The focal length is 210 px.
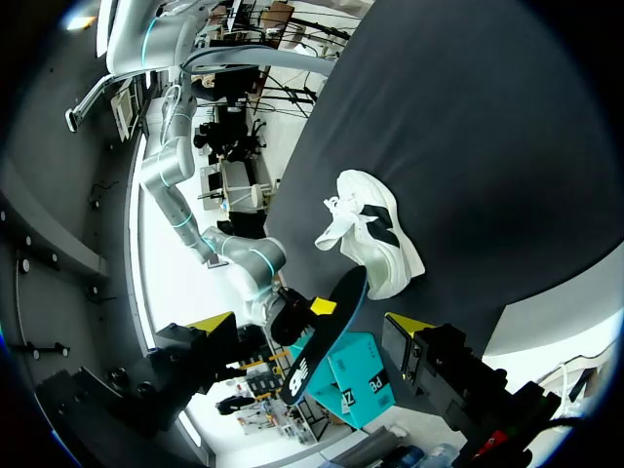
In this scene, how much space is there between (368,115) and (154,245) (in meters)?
3.706

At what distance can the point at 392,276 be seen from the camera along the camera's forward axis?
337mm

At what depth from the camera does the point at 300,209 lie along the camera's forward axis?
0.776m

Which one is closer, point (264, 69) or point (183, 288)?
point (264, 69)

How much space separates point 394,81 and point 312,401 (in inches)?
158.85

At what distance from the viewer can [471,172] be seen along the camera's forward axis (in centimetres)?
23.7

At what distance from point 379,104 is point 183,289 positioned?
11.264 ft

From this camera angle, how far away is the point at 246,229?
2091 millimetres

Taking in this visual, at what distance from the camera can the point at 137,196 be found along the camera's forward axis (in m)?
2.712

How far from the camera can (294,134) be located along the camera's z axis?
2301 millimetres

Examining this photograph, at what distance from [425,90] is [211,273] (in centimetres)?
343.9

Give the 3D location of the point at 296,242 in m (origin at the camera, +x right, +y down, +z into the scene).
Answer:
(-0.057, 0.014, 0.877)

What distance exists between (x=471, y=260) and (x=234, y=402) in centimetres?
285.1

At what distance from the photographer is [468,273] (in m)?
0.272

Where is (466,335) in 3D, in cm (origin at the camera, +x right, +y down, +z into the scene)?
(29.8, 18.5, 27.5)

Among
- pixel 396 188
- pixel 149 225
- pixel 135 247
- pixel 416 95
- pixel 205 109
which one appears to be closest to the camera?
pixel 416 95

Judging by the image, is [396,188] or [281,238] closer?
[396,188]

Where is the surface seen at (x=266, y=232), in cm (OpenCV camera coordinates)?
(-27.0, -4.0, 126.2)

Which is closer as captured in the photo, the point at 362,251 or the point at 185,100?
the point at 362,251

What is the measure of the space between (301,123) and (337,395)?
2450 mm

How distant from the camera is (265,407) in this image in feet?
8.110

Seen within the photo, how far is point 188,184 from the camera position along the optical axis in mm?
3453

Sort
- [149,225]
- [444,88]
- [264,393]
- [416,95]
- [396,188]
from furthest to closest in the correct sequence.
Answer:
[149,225], [264,393], [396,188], [416,95], [444,88]
